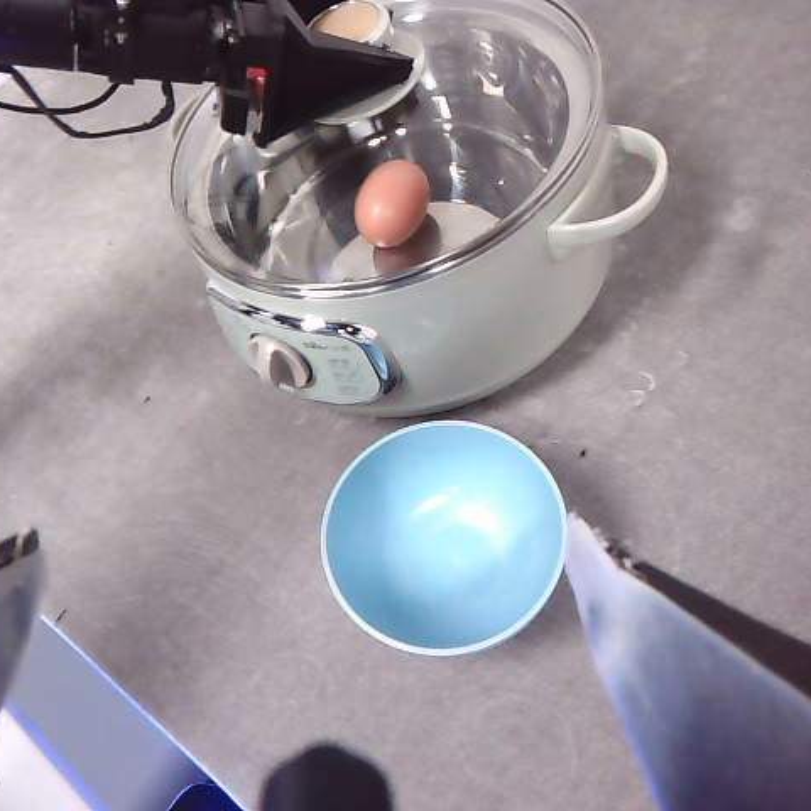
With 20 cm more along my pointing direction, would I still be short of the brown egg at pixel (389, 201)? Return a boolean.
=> True
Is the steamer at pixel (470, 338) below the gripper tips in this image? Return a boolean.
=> False.
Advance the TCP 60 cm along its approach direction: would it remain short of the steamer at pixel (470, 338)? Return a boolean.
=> False
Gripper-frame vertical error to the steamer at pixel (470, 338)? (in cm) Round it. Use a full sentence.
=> For the arm to point straight at the steamer at pixel (470, 338), its up/down shift in gripper coordinates is 4 cm down.
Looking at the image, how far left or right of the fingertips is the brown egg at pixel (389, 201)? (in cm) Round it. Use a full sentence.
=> The horizontal offset in the image from the tool tip to the brown egg at pixel (389, 201) is 5 cm to the right.
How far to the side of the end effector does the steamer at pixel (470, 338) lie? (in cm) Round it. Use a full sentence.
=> The side-to-side move that centers the gripper on the steamer at pixel (470, 338) is 8 cm to the right.
